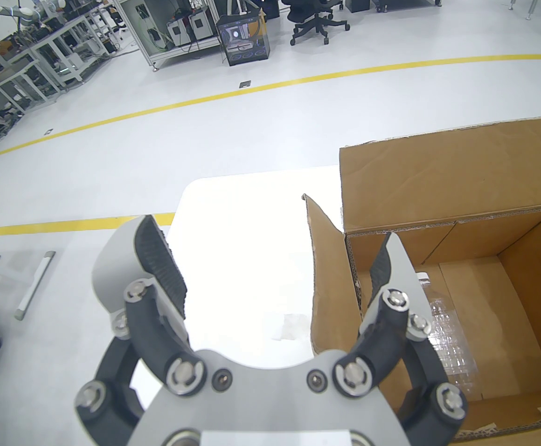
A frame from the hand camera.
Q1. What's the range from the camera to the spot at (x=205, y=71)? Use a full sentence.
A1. The distance from the camera to the spot at (x=205, y=71) is 2.62 meters.

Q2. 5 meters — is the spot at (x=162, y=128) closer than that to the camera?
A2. Yes

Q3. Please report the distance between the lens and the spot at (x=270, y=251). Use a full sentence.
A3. From the look of it, the spot at (x=270, y=251) is 0.51 meters from the camera.

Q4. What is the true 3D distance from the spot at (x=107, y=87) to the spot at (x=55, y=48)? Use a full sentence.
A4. The direct distance between the spot at (x=107, y=87) and the spot at (x=55, y=48) works out to 1.28 meters.

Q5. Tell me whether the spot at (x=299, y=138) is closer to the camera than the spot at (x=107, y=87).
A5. Yes

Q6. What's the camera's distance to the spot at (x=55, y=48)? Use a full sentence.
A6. Measured from the camera, the spot at (x=55, y=48) is 3.13 meters away.

